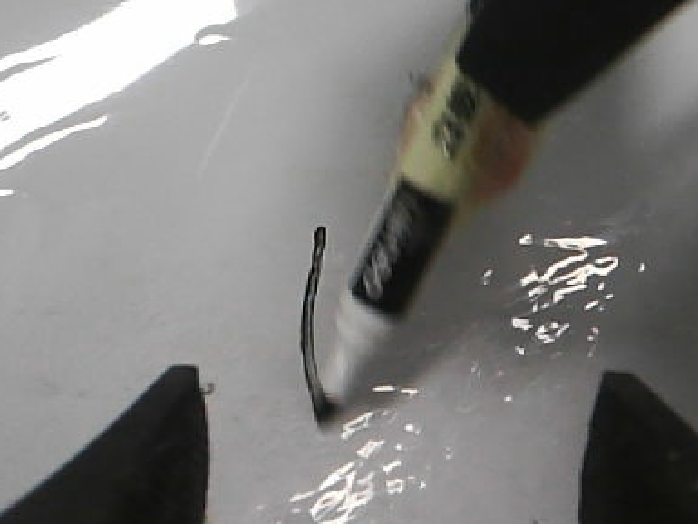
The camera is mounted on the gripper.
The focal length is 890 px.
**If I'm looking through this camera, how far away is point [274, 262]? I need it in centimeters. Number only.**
20.4

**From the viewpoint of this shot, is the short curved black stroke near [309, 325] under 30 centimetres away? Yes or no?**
yes

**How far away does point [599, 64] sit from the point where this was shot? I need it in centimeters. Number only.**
14.4

